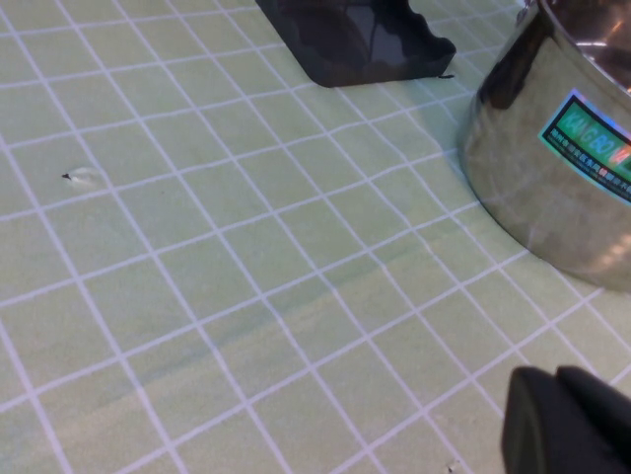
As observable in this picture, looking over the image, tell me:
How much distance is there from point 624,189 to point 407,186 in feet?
0.43

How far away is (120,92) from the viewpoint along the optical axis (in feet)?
1.24

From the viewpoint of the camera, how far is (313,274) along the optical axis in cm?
34.1

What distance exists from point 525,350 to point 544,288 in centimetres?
5.5

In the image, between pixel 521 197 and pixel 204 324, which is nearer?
pixel 204 324

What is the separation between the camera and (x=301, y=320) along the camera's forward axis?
0.32 meters

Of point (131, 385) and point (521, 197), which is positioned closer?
point (131, 385)

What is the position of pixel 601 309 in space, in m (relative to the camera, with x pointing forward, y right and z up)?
(0.397, 0.190, -0.039)

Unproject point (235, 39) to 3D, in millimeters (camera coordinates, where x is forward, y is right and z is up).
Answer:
(449, -58, 156)

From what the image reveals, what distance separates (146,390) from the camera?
0.897ft

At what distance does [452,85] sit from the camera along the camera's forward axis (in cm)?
50.3

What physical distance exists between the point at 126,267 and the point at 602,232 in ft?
0.92

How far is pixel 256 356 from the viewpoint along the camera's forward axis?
300mm

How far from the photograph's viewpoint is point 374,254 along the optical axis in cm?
36.5

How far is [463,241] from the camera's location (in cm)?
39.5

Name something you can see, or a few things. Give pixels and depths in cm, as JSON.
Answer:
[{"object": "rack", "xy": [356, 39], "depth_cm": 49.7}]

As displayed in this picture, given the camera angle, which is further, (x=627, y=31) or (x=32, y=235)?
(x=627, y=31)

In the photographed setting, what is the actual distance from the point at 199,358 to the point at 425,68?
32.1 centimetres
